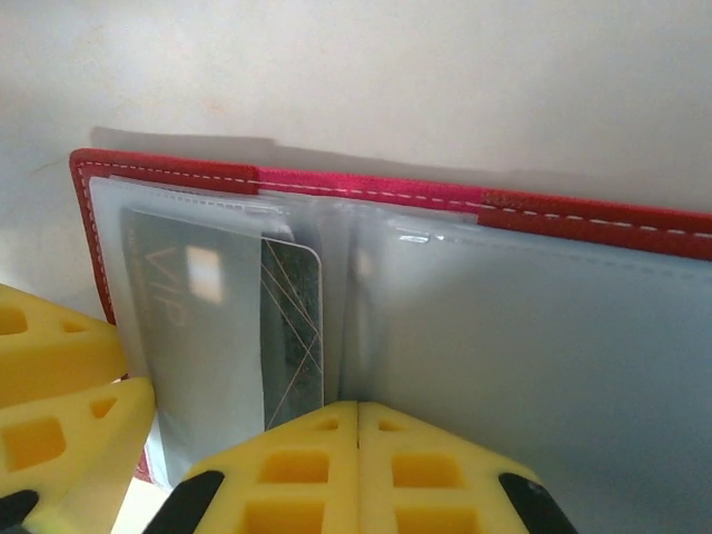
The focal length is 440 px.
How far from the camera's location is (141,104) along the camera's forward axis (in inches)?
4.01

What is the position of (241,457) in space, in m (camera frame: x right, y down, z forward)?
(-0.017, 0.030, 0.067)

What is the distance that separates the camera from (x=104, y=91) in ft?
0.350

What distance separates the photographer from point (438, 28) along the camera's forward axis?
6.8cm

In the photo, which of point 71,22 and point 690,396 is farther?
point 71,22

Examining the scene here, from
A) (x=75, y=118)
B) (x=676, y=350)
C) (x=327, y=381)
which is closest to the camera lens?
(x=676, y=350)

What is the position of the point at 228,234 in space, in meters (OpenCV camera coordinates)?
(-0.024, -0.006, 0.084)

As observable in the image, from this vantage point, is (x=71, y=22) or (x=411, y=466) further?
(x=71, y=22)

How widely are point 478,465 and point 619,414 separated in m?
0.026

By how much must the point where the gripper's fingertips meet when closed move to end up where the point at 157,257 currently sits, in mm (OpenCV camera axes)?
(-45, -36, 2)

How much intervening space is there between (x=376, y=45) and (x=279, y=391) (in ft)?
0.224

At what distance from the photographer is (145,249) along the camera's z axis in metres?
0.097

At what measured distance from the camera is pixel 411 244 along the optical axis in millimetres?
76

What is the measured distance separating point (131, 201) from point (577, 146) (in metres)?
0.088

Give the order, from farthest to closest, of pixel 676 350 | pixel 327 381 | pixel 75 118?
1. pixel 75 118
2. pixel 327 381
3. pixel 676 350

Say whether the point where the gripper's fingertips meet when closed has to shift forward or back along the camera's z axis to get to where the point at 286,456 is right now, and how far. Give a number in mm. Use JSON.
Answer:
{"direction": "back", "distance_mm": 23}

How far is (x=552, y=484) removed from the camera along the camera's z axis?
8.0 centimetres

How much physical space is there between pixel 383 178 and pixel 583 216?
32 mm

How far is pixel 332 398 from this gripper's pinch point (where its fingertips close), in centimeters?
1.0

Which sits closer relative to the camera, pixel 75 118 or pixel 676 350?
pixel 676 350

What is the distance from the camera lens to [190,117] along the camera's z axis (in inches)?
3.79

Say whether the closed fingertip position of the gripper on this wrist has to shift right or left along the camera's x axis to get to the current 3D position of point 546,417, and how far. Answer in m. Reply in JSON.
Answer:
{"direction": "right", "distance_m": 0.032}

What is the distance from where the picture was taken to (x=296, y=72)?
0.082 meters

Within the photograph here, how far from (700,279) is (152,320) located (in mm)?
106

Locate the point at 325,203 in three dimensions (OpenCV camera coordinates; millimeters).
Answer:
(-5, -12, 80)

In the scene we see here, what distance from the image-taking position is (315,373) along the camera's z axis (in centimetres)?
8.5
